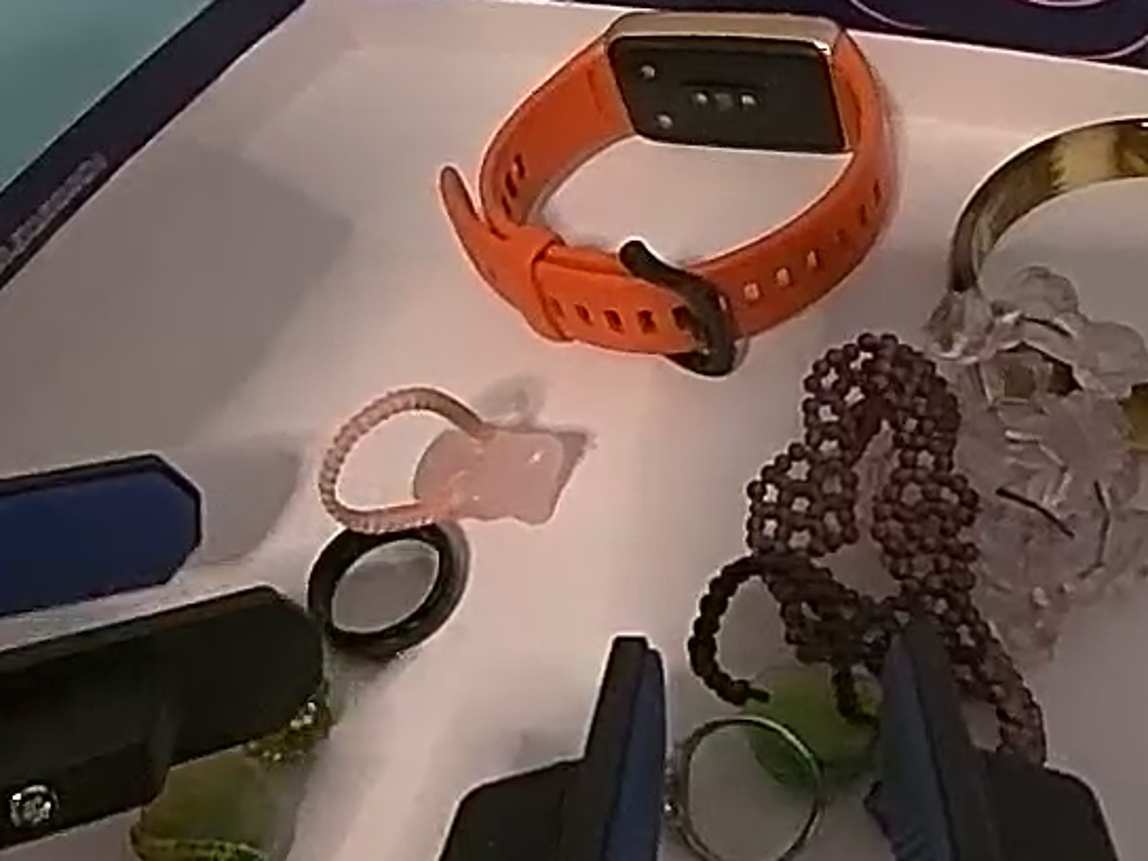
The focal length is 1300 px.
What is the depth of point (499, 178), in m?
0.21
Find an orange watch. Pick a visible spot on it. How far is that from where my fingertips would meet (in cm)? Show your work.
Where the fingertips would meet: pixel (776, 712), depth: about 12.9 cm
Orange watch: pixel (754, 81), depth: about 21.2 cm
Forward = object depth - fingertip depth = 21.2 - 12.9 = 8.3 cm
Right of the fingertips: about -0.3 cm
Down from the fingertips: about -8.2 cm
Distance = sqrt(forward^2 + right^2 + down^2) = sqrt(8.3^2 + (-0.3)^2 + (-8.2)^2) = 11.7 cm
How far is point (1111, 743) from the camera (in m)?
0.14
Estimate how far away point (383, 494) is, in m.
0.18
